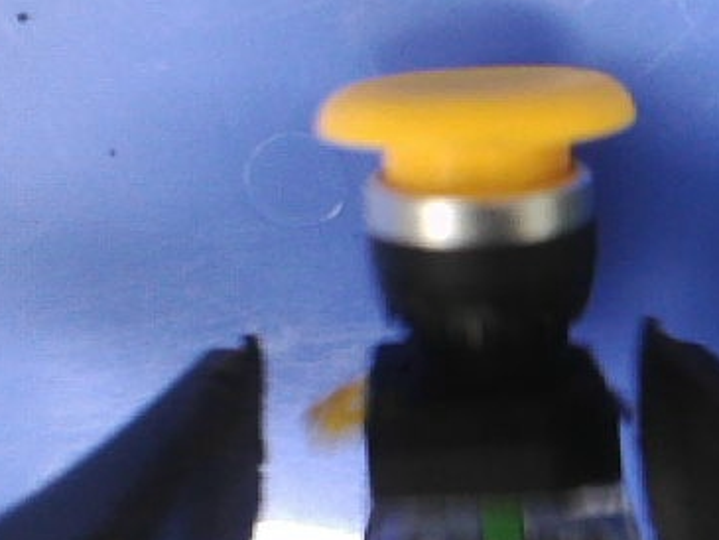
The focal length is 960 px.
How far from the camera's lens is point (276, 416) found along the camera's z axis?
7.05 inches

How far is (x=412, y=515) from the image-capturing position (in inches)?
5.00

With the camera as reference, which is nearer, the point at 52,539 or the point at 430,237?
the point at 52,539

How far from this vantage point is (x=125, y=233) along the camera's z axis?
164 mm

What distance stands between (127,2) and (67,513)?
0.087 m

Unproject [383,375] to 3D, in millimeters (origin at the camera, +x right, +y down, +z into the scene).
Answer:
(3, 14, 134)

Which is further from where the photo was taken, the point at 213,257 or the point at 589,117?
the point at 213,257

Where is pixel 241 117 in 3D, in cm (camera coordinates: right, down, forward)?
(-1.9, -2.4, 15.4)

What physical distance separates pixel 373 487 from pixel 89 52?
7.8 centimetres

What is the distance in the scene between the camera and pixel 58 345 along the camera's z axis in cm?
17.5

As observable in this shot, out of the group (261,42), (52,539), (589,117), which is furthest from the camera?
(261,42)

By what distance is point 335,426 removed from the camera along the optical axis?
0.566ft

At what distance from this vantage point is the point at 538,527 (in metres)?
0.125

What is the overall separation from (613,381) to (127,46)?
0.096 metres

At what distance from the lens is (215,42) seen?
0.485 ft

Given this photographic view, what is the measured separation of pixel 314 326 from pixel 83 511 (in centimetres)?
8.9

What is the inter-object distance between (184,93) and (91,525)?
0.281ft

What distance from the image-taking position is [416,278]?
0.124 metres

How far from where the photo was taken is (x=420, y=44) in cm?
14.5

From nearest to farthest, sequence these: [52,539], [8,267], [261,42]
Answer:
[52,539]
[261,42]
[8,267]

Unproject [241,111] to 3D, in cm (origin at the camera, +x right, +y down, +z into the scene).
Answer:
(-1.9, -2.5, 15.3)

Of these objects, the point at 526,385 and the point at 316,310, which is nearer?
the point at 526,385
